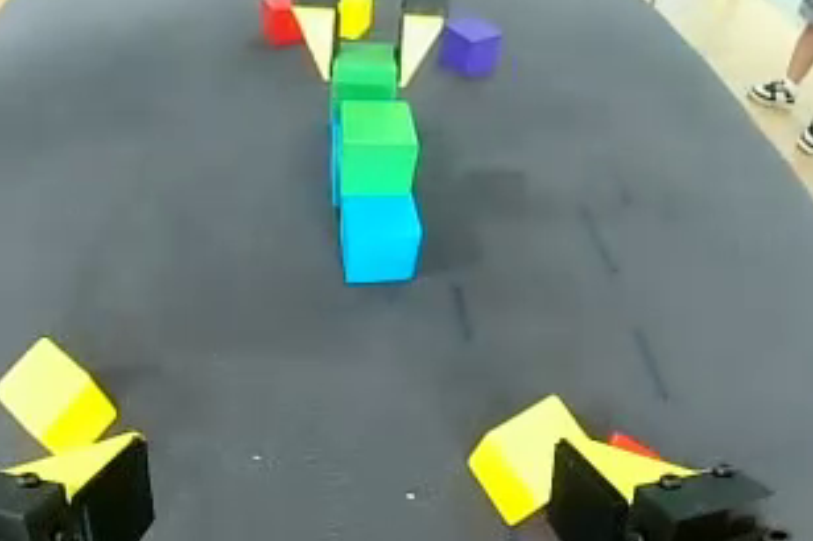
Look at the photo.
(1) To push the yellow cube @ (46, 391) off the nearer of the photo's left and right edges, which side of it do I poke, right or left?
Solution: Right.
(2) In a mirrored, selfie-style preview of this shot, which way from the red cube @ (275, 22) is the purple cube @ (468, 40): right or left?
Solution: Left.
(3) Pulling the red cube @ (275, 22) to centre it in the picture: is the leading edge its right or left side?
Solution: Right.
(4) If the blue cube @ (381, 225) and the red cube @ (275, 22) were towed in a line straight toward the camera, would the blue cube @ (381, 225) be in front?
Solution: Yes.
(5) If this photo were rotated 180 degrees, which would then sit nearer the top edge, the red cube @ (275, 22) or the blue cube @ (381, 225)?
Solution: The blue cube.
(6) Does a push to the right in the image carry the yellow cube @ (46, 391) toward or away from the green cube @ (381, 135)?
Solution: Toward.
